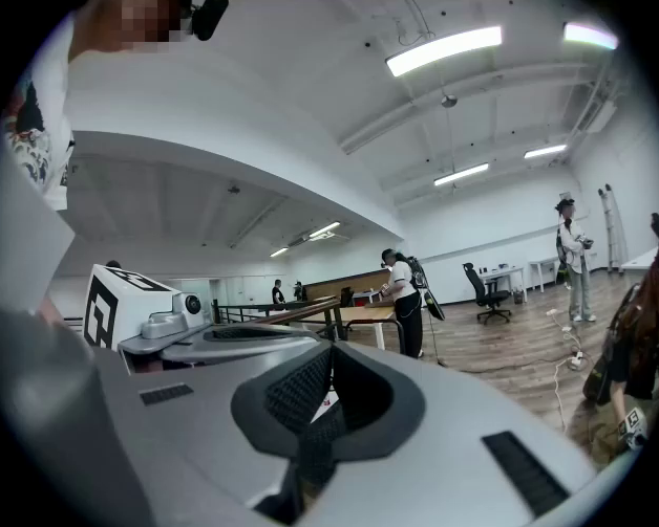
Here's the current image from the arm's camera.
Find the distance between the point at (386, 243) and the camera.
Roughly 5.07 m
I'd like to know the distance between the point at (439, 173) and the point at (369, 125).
Roughly 2.06 m
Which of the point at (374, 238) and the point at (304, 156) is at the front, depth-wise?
The point at (304, 156)
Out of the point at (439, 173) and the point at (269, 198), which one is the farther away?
The point at (269, 198)
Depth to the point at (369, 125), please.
Roughly 1.96 m
